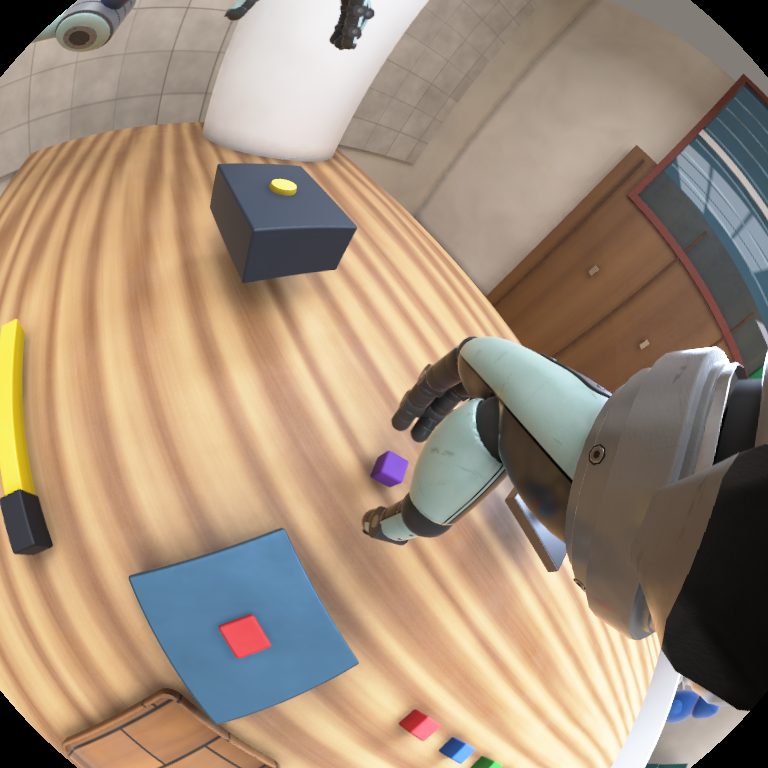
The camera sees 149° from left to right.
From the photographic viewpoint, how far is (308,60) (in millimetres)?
260

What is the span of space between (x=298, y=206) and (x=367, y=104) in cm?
148.9

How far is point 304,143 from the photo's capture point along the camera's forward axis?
41.9 cm

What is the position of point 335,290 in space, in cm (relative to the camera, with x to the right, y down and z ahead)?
(-5.3, -10.1, 30.7)

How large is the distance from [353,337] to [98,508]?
261 mm

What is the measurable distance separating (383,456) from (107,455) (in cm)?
20.4

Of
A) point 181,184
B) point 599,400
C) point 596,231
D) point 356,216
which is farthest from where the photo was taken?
point 596,231

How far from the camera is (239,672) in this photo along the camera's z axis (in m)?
0.09

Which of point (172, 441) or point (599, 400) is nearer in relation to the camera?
point (599, 400)

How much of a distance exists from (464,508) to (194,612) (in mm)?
147

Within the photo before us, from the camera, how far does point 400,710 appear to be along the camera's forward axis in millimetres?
125

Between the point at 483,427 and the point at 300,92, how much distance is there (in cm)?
58.3

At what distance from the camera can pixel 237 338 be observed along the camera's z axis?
0.735 ft

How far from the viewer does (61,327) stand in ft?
0.45

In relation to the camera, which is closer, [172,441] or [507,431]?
[507,431]

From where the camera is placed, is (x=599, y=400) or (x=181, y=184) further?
(x=181, y=184)

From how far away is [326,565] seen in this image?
17.2 centimetres

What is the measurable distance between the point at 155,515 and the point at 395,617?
0.18 metres

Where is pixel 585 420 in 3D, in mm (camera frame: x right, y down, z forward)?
(45, 8, 56)

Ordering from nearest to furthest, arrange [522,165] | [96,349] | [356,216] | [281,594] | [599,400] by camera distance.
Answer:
[599,400] < [281,594] < [96,349] < [356,216] < [522,165]

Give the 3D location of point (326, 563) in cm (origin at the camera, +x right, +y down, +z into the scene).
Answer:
(-3.9, 12.2, 17.3)

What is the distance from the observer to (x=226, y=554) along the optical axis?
12.5cm

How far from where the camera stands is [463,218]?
1.87 metres
